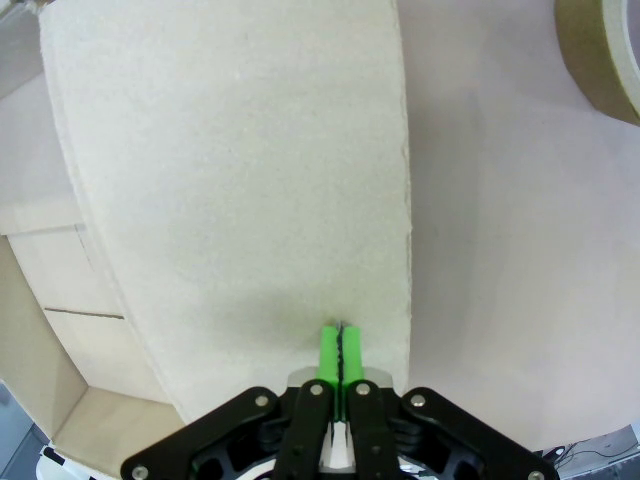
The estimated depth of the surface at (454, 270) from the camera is 21.5 centimetres.
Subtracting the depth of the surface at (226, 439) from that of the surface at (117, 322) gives 22.2 centimetres.
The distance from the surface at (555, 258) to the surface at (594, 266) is 3.5 centimetres.
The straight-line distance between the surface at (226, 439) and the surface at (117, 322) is 27.5 centimetres.
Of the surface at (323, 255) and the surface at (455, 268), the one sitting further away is the surface at (455, 268).
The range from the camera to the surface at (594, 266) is 19.2 centimetres.
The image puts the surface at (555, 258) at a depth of 19.7 centimetres.
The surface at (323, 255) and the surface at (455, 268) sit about 12.1 centimetres from each other.
